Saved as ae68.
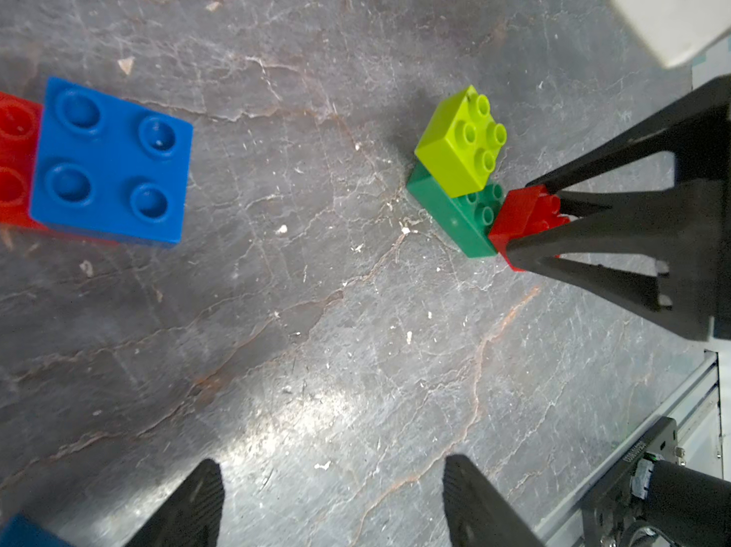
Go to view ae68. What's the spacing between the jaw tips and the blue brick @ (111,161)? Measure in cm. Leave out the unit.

9.7

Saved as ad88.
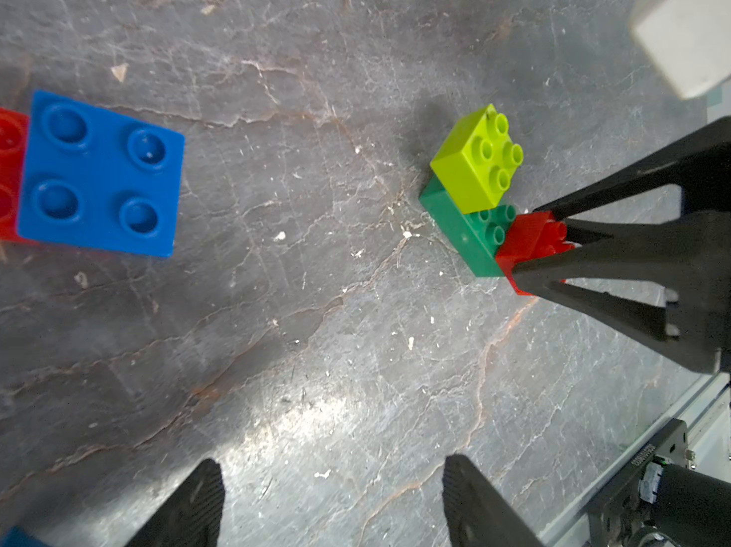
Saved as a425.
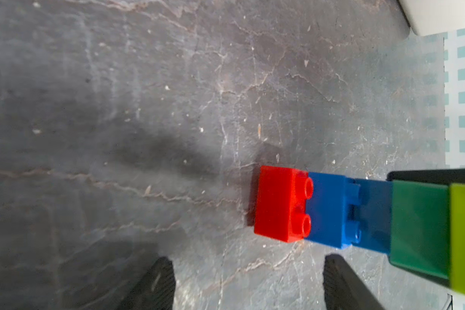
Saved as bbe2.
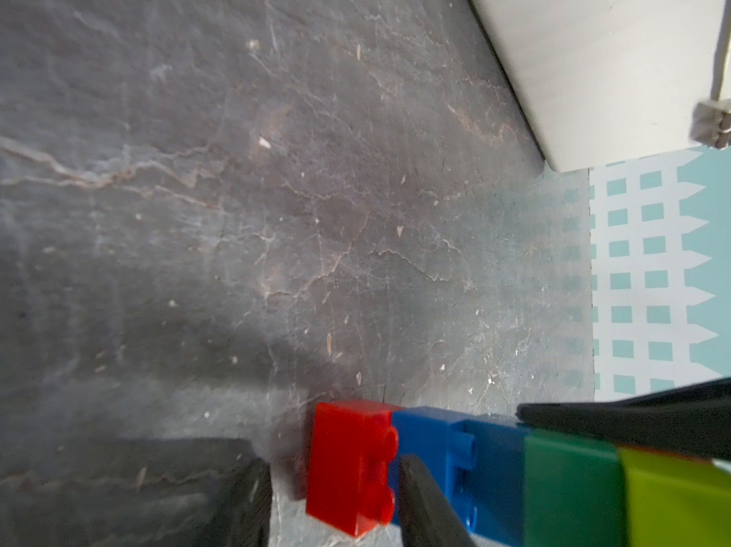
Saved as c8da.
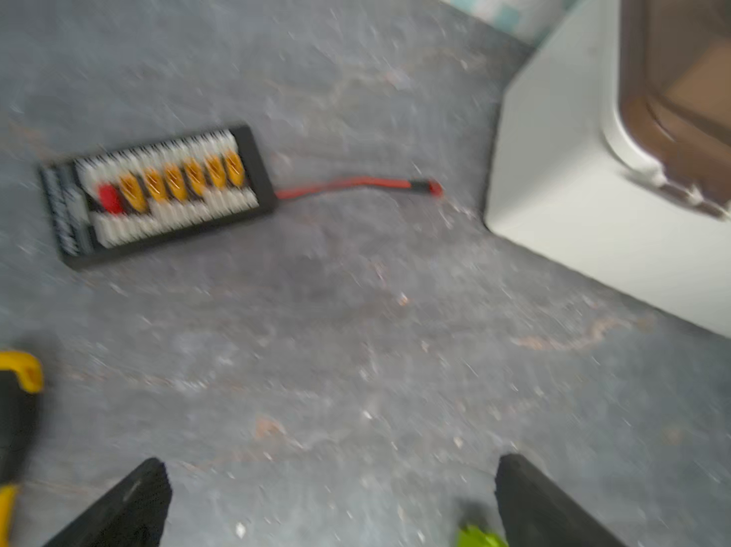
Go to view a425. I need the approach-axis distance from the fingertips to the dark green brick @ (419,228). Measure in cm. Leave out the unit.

1.1

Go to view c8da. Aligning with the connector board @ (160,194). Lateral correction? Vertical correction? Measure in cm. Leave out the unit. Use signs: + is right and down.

-11.8, -3.9

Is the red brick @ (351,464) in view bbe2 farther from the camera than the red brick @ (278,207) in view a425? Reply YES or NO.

NO.

